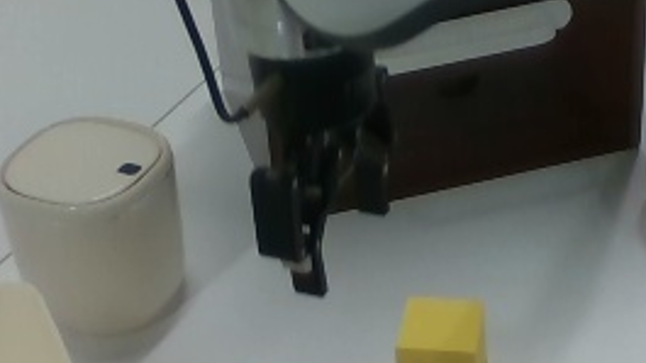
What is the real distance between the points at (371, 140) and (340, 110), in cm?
7.4
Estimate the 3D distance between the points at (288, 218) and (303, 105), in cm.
6.5
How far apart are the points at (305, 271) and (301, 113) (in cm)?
10.4
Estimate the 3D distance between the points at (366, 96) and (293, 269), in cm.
11.8
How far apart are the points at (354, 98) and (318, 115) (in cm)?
2.4
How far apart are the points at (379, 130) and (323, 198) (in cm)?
10.0
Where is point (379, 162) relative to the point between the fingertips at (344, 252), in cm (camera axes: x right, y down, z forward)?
2.2, -5.8, 0.4
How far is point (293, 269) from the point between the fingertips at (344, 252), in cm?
6.2
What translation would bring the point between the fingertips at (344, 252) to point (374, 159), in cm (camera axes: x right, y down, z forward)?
1.9, -5.9, 0.0
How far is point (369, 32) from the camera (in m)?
0.695
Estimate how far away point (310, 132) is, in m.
0.862
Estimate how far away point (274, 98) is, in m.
0.859
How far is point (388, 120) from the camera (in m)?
0.958
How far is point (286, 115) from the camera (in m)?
0.860
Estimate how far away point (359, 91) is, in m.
0.860
